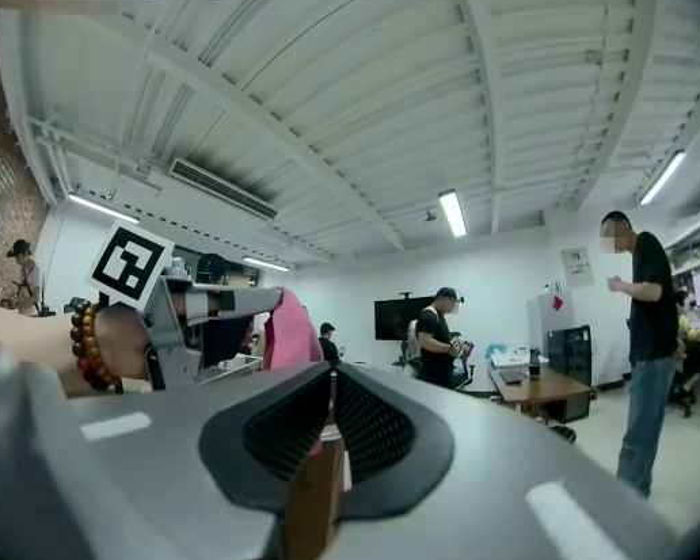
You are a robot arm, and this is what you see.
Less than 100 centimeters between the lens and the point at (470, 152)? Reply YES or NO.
NO
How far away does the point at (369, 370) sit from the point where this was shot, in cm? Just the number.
10.1
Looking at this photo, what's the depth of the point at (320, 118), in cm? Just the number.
146.8
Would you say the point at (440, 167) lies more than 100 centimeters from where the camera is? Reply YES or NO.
YES
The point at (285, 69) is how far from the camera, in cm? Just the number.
101.9
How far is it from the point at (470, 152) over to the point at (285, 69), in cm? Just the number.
193.5
